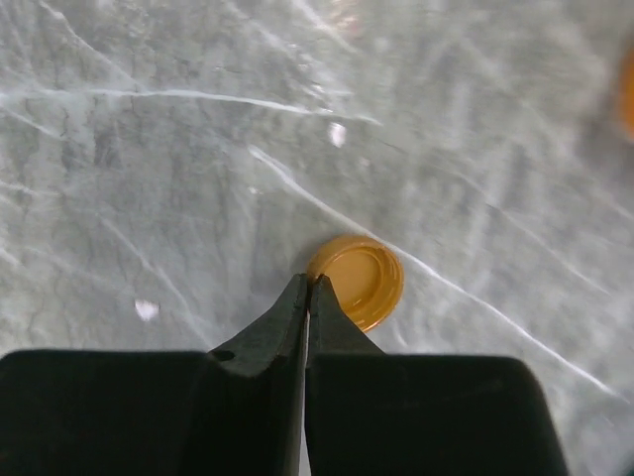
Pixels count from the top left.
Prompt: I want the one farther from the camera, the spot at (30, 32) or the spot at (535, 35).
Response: The spot at (535, 35)

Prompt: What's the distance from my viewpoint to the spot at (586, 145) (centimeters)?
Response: Roughly 17 cm

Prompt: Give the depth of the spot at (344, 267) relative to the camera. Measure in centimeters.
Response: Roughly 16 cm

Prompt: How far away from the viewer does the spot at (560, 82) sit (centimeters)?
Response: Roughly 15 cm

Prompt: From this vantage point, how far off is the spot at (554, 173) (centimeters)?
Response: Roughly 17 cm

